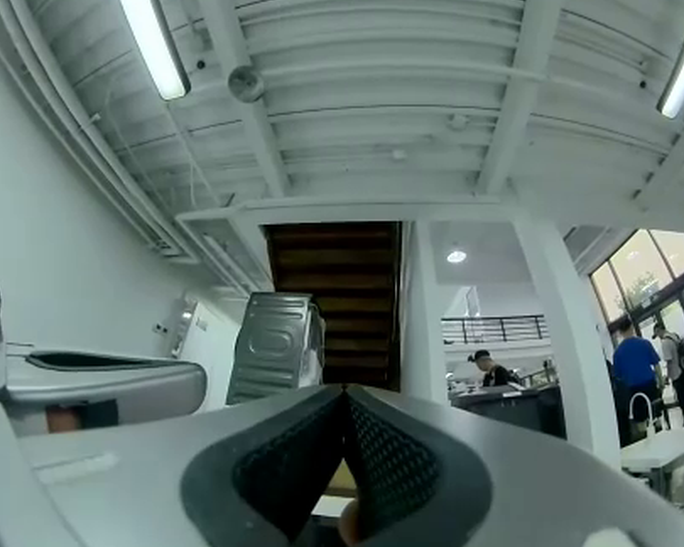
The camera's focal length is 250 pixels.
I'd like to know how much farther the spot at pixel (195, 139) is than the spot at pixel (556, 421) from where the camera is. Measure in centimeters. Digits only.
36

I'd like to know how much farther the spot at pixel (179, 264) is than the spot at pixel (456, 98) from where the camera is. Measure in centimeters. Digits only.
153

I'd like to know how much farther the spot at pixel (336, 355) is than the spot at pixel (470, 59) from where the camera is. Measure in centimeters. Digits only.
186

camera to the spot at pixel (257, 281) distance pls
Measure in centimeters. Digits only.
311

